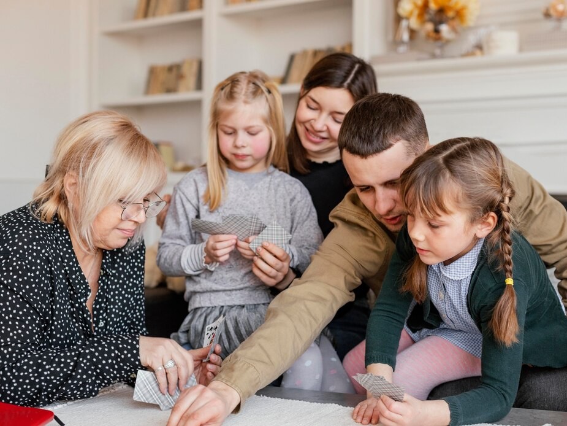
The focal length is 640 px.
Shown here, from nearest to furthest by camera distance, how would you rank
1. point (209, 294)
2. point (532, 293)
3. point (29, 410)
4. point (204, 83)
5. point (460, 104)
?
point (29, 410)
point (532, 293)
point (209, 294)
point (460, 104)
point (204, 83)

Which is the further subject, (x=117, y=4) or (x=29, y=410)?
(x=117, y=4)

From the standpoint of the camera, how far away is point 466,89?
312cm

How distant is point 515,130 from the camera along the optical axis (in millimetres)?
3059

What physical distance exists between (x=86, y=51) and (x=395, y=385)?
3917mm

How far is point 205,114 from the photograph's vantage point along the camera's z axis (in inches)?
158

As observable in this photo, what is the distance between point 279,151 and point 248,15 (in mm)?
2087

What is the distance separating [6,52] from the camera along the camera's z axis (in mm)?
4207

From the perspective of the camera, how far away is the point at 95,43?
14.8ft

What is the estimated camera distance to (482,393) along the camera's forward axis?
4.44 ft

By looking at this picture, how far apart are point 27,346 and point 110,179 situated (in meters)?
0.43

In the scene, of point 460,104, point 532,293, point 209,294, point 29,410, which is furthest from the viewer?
point 460,104

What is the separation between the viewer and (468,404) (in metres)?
1.33

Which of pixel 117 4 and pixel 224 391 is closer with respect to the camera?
pixel 224 391

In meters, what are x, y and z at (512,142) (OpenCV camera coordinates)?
(1.08, -0.33, 3.05)

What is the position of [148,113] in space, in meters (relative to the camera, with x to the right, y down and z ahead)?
(-1.01, -0.74, 4.80)

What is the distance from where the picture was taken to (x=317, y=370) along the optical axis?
188cm

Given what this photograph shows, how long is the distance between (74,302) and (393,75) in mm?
2213

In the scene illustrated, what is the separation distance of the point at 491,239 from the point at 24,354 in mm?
1087

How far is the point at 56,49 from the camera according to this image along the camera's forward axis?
441 centimetres

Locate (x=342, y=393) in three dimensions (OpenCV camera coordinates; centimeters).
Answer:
(15, 46, 163)

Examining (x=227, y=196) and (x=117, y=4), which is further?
(x=117, y=4)

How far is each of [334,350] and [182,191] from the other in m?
0.75
